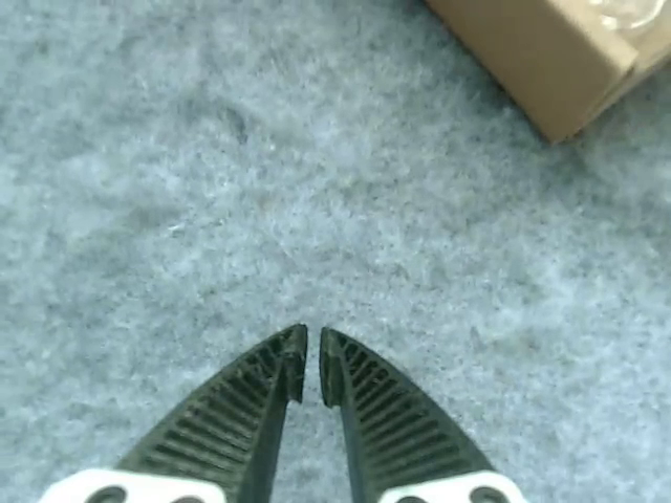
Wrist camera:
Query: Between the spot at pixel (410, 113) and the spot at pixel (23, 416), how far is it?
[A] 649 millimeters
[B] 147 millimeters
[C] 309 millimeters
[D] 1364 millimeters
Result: B
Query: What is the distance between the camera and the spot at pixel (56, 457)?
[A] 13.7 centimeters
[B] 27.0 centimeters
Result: A
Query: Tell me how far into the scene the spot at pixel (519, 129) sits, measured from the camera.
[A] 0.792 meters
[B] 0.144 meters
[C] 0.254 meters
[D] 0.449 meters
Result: B
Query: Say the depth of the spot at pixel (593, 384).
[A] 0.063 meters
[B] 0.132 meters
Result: B
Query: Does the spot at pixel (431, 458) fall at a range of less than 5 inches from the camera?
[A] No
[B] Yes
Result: B
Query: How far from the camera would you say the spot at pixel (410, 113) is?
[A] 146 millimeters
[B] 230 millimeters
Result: A
